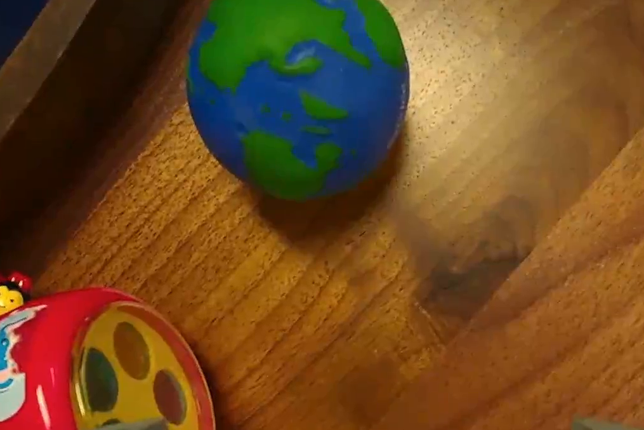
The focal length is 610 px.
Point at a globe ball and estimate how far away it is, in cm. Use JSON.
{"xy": [298, 84], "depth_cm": 14.9}
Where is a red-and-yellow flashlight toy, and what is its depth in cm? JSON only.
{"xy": [47, 405], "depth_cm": 13.9}
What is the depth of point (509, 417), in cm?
20.5
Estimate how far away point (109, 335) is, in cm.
16.5
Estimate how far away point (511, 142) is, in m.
0.21
